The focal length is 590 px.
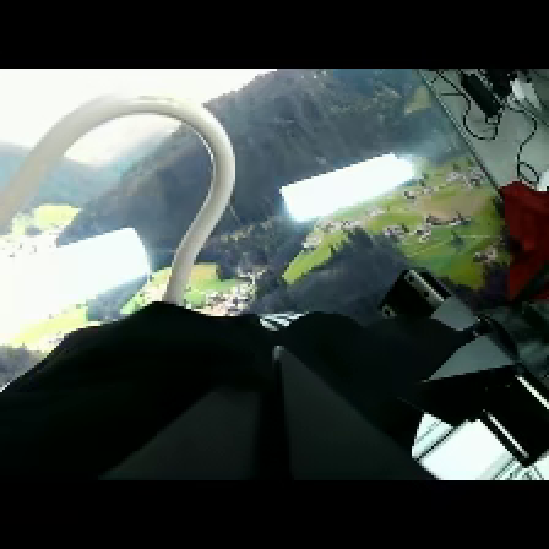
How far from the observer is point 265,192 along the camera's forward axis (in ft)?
2.61

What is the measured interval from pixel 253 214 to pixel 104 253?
0.21 m

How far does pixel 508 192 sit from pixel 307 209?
1.489 ft

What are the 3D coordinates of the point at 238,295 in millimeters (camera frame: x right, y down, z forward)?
(-21, 14, 703)

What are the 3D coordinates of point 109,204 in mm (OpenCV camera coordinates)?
(-170, -92, 679)

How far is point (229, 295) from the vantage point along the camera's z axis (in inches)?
27.43

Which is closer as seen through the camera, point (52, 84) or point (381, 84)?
point (52, 84)

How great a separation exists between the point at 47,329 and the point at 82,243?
0.11 meters

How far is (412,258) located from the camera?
34.28 inches

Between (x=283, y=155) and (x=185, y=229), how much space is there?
0.21 m

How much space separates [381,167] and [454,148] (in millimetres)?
197

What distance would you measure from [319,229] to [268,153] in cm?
13.1

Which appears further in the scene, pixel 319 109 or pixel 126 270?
pixel 319 109

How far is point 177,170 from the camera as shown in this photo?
743 millimetres

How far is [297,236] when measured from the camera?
0.79m

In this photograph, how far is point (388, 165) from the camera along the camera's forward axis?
36.77 inches

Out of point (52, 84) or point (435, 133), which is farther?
point (435, 133)

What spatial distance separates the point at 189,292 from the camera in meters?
0.68

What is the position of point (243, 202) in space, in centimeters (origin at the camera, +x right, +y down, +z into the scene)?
(-1.7, -10.7, 77.0)

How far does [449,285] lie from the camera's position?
0.88 meters

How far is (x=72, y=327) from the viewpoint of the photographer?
602 mm
